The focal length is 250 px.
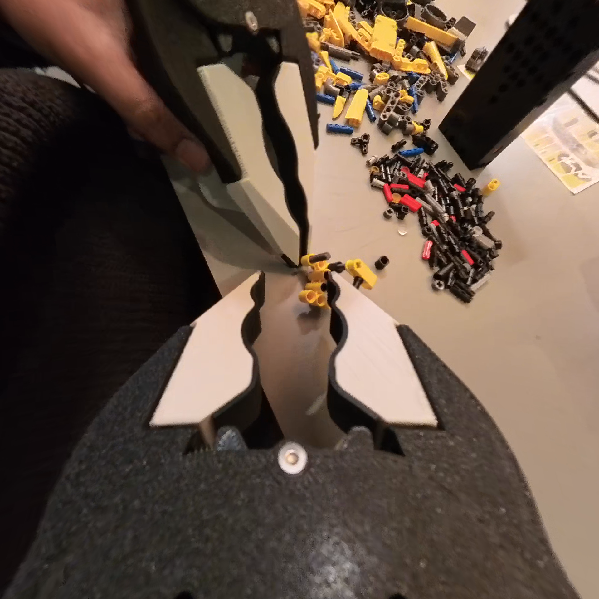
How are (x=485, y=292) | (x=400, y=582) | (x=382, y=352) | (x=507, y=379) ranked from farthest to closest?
1. (x=485, y=292)
2. (x=507, y=379)
3. (x=382, y=352)
4. (x=400, y=582)

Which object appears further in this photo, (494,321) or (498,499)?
(494,321)

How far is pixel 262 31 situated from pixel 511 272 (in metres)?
0.233

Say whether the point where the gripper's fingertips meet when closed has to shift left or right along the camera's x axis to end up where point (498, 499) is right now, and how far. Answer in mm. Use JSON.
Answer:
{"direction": "right", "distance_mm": 39}

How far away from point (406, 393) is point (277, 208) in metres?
0.106

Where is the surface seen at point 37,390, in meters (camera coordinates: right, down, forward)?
(-0.116, 0.040, 0.112)

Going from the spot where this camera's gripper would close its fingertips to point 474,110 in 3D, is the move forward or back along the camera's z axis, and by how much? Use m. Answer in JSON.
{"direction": "forward", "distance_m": 0.062}

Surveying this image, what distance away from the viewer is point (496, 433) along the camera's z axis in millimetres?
61

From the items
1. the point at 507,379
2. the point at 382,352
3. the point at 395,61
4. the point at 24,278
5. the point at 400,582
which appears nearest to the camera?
the point at 400,582

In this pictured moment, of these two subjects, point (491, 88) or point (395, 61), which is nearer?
point (491, 88)

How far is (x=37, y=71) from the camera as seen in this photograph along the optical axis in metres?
0.148

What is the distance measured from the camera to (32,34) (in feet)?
0.369

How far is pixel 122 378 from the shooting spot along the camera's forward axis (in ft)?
0.448

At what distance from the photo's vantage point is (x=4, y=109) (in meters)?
0.107

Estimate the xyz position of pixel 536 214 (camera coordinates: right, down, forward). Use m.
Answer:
(0.219, -0.079, 0.232)

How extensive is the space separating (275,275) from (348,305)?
0.074 m

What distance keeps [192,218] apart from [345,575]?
0.596ft

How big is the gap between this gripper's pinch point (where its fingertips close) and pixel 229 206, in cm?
6.1

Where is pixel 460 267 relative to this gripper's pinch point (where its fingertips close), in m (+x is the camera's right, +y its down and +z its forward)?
(0.120, -0.009, 0.035)

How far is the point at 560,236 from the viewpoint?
0.229 metres

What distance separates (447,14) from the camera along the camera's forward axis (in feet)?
1.058

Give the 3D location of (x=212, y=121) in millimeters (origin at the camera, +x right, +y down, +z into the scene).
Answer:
(-35, -72, 101)

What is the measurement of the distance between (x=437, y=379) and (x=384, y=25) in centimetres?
36.1

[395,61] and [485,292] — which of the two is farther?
[395,61]

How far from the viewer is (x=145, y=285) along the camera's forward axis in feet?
0.510

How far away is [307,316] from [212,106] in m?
0.115

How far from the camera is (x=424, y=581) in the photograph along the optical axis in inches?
1.49
